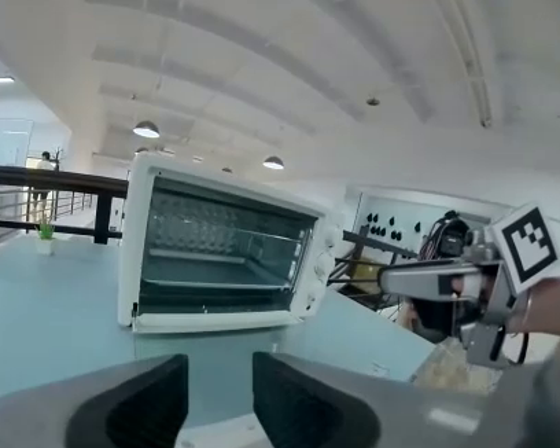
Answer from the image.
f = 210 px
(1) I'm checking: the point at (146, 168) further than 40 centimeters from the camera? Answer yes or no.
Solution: no
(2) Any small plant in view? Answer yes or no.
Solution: yes
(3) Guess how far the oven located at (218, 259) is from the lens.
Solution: about 54.0 centimeters
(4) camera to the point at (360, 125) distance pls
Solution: about 502.4 centimeters
